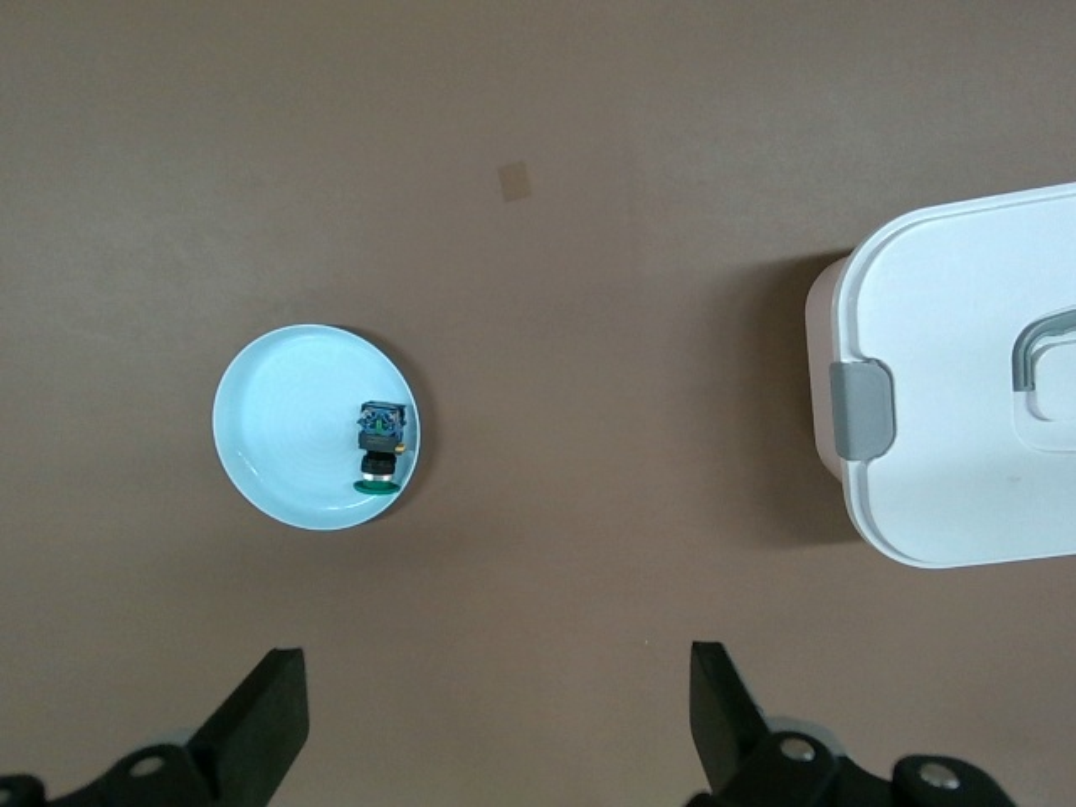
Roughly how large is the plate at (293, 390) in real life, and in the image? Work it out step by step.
True size ≈ 18.4 cm
Edges: (214, 427), (419, 427)
Size in the image = 419 - 214 = 205 px
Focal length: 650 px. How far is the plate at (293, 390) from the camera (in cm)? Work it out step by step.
Distance = focal length × true size / size in the image = 650 × 18.4 / 205 = 58.3 cm
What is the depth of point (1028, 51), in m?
0.513
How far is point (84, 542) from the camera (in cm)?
61.6
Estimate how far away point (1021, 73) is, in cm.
51.6
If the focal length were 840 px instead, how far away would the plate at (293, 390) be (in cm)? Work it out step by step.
Distance = focal length × true size / size in the image = 840 × 18.4 / 205 = 75.4 cm
